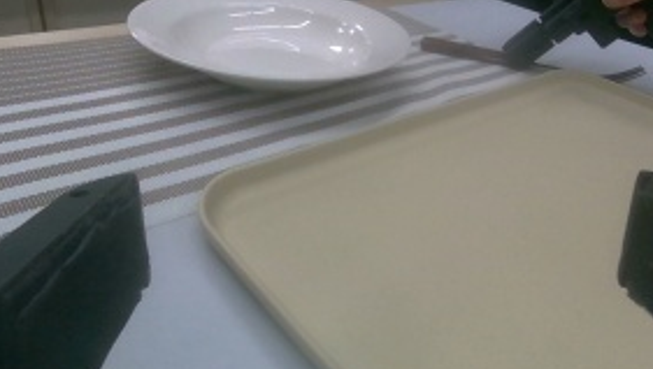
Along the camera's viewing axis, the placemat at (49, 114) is thirty centimetres out.
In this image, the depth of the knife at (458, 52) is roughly forty-eight centimetres.
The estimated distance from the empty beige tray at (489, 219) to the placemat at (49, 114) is twenty-six centimetres.
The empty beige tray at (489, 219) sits twenty-six centimetres from the camera.
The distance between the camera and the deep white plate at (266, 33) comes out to forty-four centimetres.
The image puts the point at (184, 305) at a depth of twenty centimetres.
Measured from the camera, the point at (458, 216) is twenty-six centimetres away.
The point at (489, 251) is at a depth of twenty-four centimetres.
